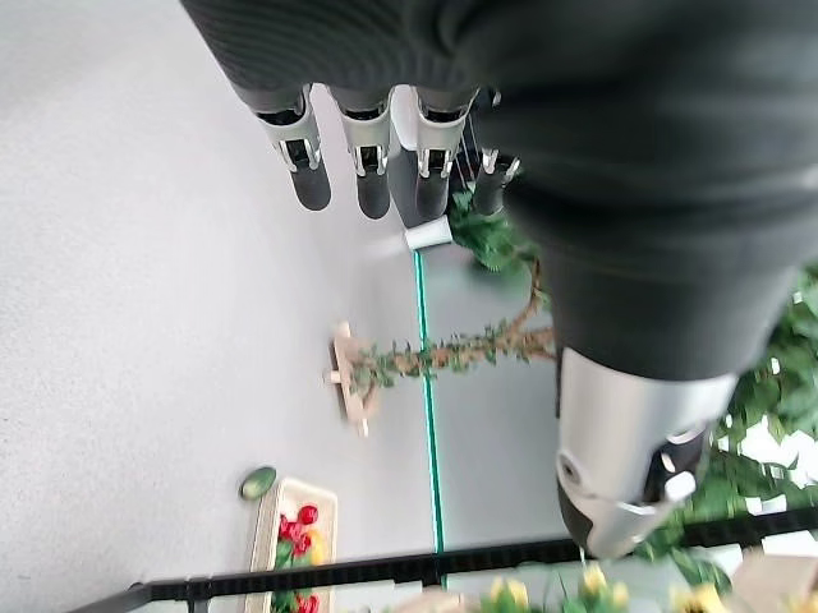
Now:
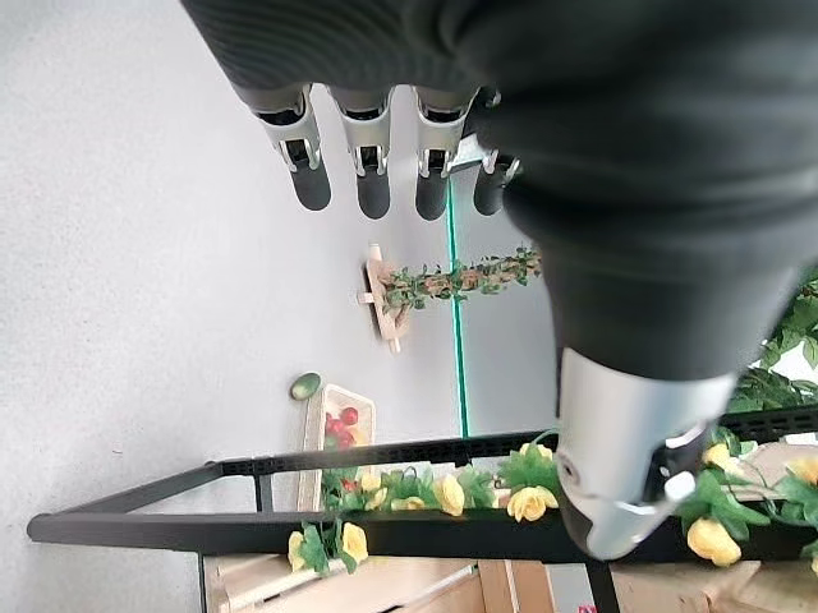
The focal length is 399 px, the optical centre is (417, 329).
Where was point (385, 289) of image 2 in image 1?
[353, 368]
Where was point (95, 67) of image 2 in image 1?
[58, 152]
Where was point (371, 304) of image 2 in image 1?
[337, 384]
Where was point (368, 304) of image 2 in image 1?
[335, 384]
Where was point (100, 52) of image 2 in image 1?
[66, 138]
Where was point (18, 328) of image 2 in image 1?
out of view
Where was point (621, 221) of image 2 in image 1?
on the gripper
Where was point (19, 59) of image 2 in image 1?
out of view
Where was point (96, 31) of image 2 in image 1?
[65, 118]
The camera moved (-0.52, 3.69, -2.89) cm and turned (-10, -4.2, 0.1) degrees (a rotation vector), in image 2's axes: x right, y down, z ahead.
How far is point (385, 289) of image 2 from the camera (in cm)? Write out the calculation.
Match in image 1: (353, 368)
Lens distortion: small
Corrected for the turn = (353, 368) rotated by (10, 4.2, -0.1) degrees = (383, 298)
Shift in y = 298 - 289 = 9 px, too small to triangulate
Estimated depth ≈ 149.0 cm
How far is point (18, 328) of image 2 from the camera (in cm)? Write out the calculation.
Match in image 1: out of view, so can't triangulate
Estimated depth ≈ 55.5 cm
